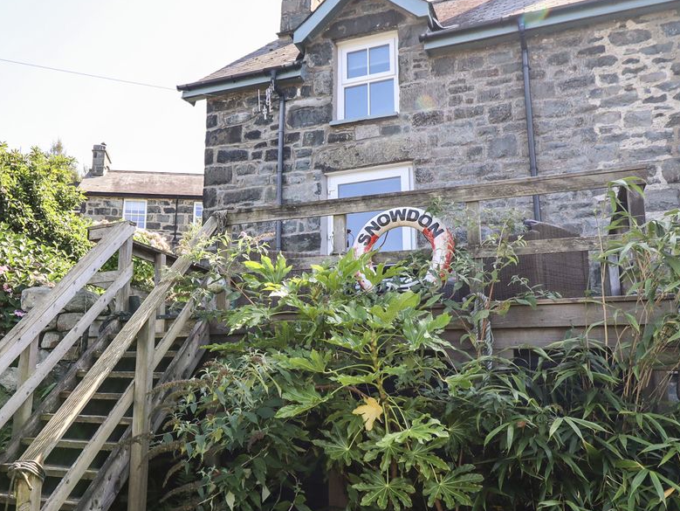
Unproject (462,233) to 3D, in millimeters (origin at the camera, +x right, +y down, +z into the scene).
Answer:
(803, -141, 4549)

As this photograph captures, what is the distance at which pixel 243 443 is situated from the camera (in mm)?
3466

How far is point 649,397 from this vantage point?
3.93 meters

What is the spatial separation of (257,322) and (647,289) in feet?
7.16

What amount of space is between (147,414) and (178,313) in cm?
118

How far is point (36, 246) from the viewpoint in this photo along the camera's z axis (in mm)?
7682

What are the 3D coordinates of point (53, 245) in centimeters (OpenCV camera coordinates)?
(-456, -17, 937)

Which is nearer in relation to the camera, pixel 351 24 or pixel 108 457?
pixel 108 457

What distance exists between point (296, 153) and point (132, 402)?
19.9 ft

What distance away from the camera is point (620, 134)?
841 centimetres

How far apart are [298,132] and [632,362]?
21.6ft

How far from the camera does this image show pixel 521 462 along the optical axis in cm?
354

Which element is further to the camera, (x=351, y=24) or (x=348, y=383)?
(x=351, y=24)

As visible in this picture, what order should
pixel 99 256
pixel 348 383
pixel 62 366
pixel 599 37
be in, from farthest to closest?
pixel 599 37 → pixel 62 366 → pixel 99 256 → pixel 348 383

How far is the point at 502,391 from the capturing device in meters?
3.79

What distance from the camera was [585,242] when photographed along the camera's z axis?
4371 mm

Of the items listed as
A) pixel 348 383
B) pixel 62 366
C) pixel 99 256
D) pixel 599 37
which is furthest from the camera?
pixel 599 37

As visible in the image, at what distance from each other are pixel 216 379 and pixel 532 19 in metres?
7.14

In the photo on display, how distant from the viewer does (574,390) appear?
4.00 meters

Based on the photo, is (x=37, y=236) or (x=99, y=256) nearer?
(x=99, y=256)

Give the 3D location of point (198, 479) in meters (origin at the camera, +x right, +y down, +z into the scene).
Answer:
(-0.95, 1.50, 4.02)

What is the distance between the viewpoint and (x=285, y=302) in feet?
13.4

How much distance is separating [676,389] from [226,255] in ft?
10.6
